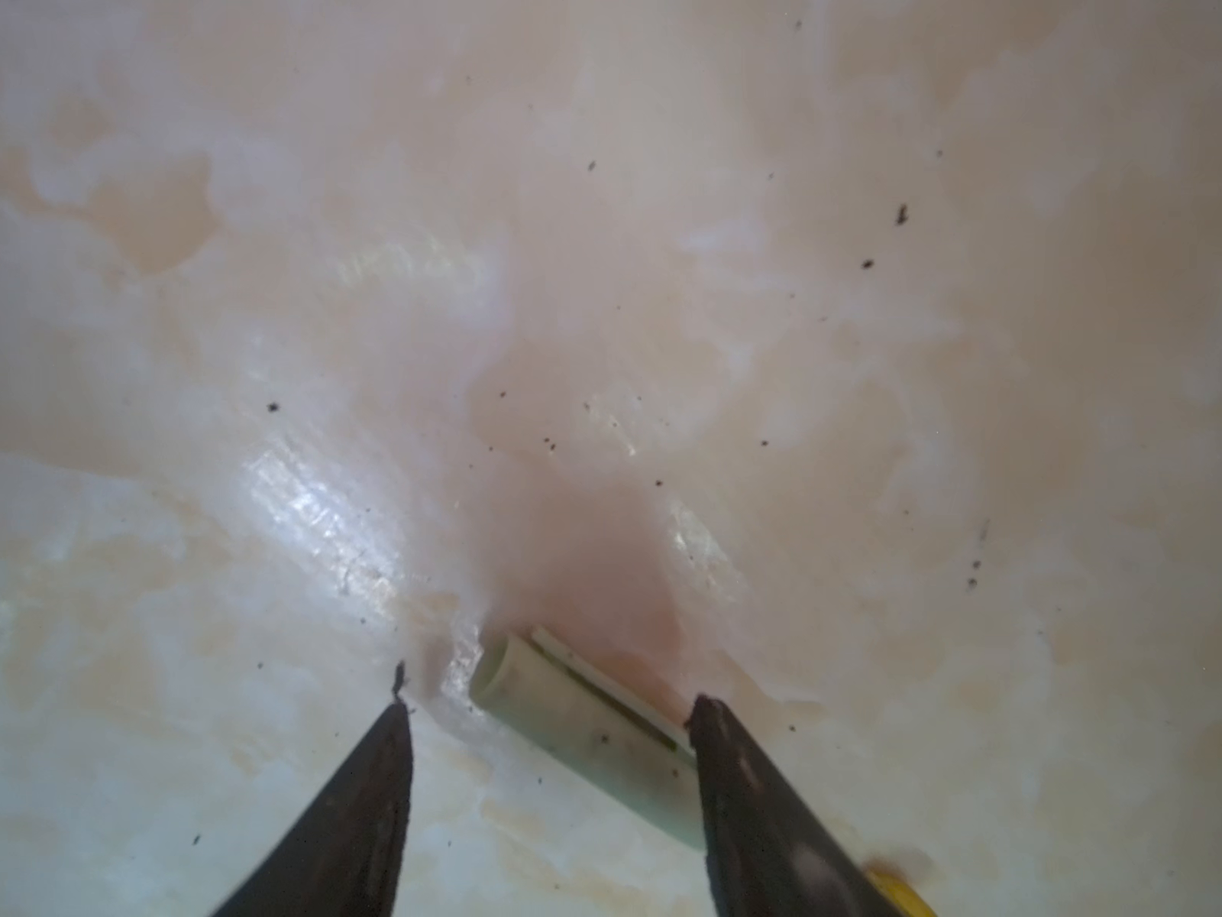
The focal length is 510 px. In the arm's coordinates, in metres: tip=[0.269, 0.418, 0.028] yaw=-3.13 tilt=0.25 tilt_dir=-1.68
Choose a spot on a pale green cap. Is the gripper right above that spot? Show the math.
Pale green cap: pixel (567, 715)
Spot straight below the gripper: (546, 715)
Gap right in the image ≈ 0.004 m
Gap up in the image ≈ 0.000 m
Image right, in the arm's axes = (cos(yaw), sin(yaw)) = (cos(-3.13), sin(-3.13)) = (-1.000, -0.012)
Image up, in the arm's axes = (-sin(yaw), cos(yaw)) = (0.012, -1.000)
Move = gap right × image right + gap up × image up = 0.004 × (-1.000, -0.012) + 0.000 × (0.012, -1.000) = (-0.004, 0.000) m
Target = tip + move = (0.269, 0.418) + (-0.004, 0.000) = (0.265, 0.418) m
Distance to move = √((-0.004)² + 0.000²) = 0.004 m
Lined up (within 0.02 m)? 0.004 < 0.02, so yes
